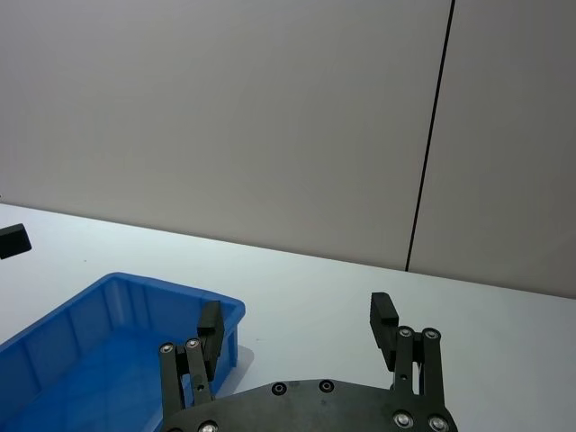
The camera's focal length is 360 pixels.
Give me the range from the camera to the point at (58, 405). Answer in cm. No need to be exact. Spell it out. Thirty-three centimetres.
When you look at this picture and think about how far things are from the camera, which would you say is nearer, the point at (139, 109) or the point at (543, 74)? The point at (543, 74).
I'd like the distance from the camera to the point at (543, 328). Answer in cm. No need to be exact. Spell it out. Forty-four centimetres.
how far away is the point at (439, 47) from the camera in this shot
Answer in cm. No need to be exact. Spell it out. Forty-five centimetres.
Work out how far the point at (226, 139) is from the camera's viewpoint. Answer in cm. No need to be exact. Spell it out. Fifty-eight centimetres.
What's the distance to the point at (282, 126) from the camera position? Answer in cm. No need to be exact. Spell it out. Fifty-five centimetres.
